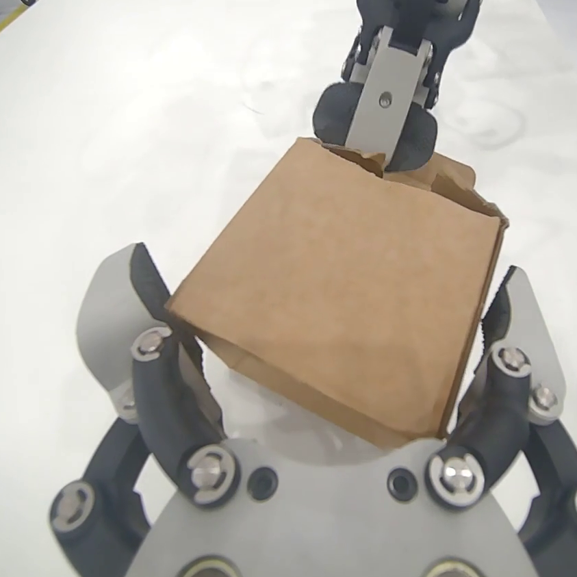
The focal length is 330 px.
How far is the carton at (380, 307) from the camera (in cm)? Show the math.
Physical size ≈ 8.2 cm
Edges: (217, 237), (470, 346)
Size in pixels = sqrt((470 - 217)^2 + (346 - 237)^2) = 275 px
Distance from the camera = focal length * physical size / size in pixels = 330 * 8.2 / 275 = 9.8 cm
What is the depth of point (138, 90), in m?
0.264
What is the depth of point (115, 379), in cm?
8.0
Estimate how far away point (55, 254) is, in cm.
18.5
